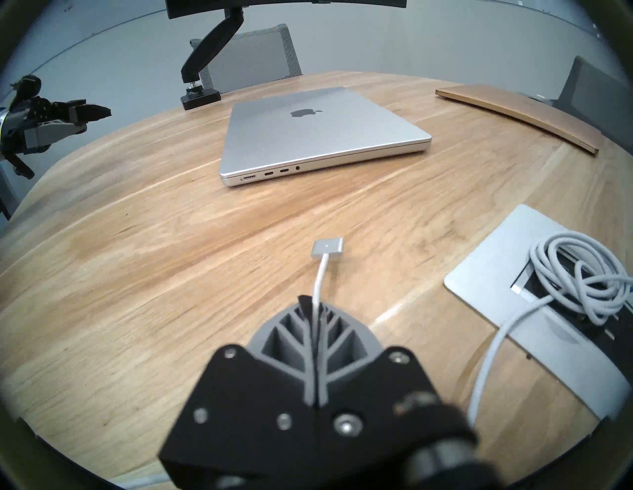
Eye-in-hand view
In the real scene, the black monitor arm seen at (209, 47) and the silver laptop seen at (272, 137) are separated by 482 mm, point to point.
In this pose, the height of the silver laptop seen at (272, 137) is 18 mm.
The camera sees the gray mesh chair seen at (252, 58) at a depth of 978 mm.
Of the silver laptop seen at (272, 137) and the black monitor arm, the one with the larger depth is the black monitor arm.
